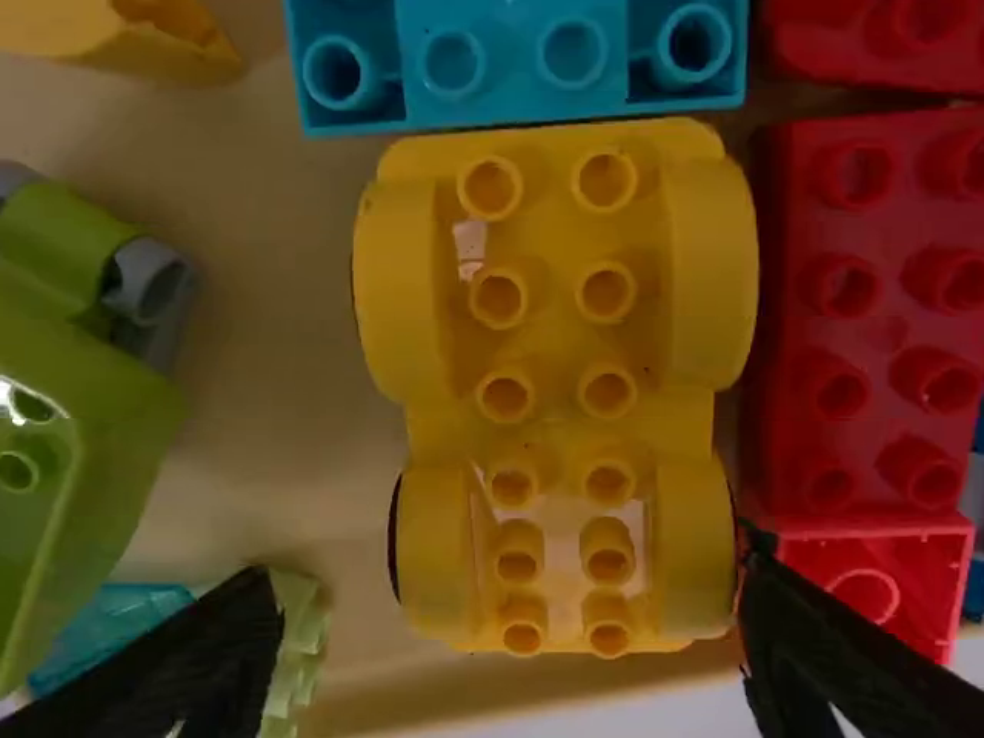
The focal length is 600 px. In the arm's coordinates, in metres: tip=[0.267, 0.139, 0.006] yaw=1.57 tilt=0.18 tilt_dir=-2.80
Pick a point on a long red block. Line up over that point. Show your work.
Long red block: at (877, 308)
Going straight down, the gripper lands at: (510, 570)
Offset right in the picture: about 0.055 m
Offset up in the picture: about 0.044 m
Picture right, in the arm's axes = (cos(yaw), sin(yaw)) = (cos(1.57), sin(1.57)) = (0.001, 1.000)
Picture up, in the arm's axes = (-sin(yaw), cos(yaw)) = (-1.000, 0.001)
Move = offset right * picture right + offset up * picture up = 0.055 * (0.001, 1.000) + 0.044 * (-1.000, 0.001) = (-0.044, 0.055) m
New position = tip + move = (0.267, 0.139) + (-0.044, 0.055) = (0.223, 0.194) m
Distance to move = sqrt((-0.044)^2 + 0.055^2) = 0.070 m
Lined up before the move (within 0.02 m)? 0.070 >= 0.02, so no
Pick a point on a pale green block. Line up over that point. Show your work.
Pale green block: at (294, 663)
Going straight down, the gripper lands at: (510, 570)
Offset right in the picture: about -0.045 m
Offset up in the picture: about -0.031 m
Picture right, in the arm's axes = (cos(yaw), sin(yaw)) = (cos(1.57), sin(1.57)) = (0.001, 1.000)
Picture up, in the arm's axes = (-sin(yaw), cos(yaw)) = (-1.000, 0.001)
Move = offset right * picture right + offset up * picture up = -0.045 * (0.001, 1.000) + (-0.031) * (-1.000, 0.001) = (0.031, -0.045) m
New position = tip + move = (0.267, 0.139) + (0.031, -0.045) = (0.298, 0.094) m
Distance to move = sqrt(0.031^2 + (-0.045)^2) = 0.055 m
Lined up before the move (within 0.02 m)? 0.055 >= 0.02, so no
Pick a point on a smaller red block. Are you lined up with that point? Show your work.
Smaller red block: at (877, 591)
Going straight down, the gripper lands at: (510, 570)
Offset right in the picture: about 0.064 m
Offset up in the picture: about -0.006 m
Picture right, in the arm's axes = (cos(yaw), sin(yaw)) = (cos(1.57), sin(1.57)) = (0.001, 1.000)
Picture up, in the arm's axes = (-sin(yaw), cos(yaw)) = (-1.000, 0.001)
Move = offset right * picture right + offset up * picture up = 0.064 * (0.001, 1.000) + (-0.006) * (-1.000, 0.001) = (0.006, 0.064) m
New position = tip + move = (0.267, 0.139) + (0.006, 0.064) = (0.273, 0.203) m
Distance to move = sqrt(0.006^2 + 0.064^2) = 0.064 m
Lined up (within 0.02 m)? 0.064 >= 0.02, so no
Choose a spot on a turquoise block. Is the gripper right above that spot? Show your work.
Turquoise block: at (515, 63)
Going straight down, the gripper lands at: (510, 570)
Offset right in the picture: about 0.001 m
Offset up in the picture: about 0.078 m
Picture right, in the arm's axes = (cos(yaw), sin(yaw)) = (cos(1.57), sin(1.57)) = (0.001, 1.000)
Picture up, in the arm's axes = (-sin(yaw), cos(yaw)) = (-1.000, 0.001)
Move = offset right * picture right + offset up * picture up = 0.001 * (0.001, 1.000) + 0.078 * (-1.000, 0.001) = (-0.078, 0.001) m
New position = tip + move = (0.267, 0.139) + (-0.078, 0.001) = (0.189, 0.140) m
Distance to move = sqrt((-0.078)^2 + 0.001^2) = 0.078 m
Lined up (within 0.02 m)? 0.078 >= 0.02, so no
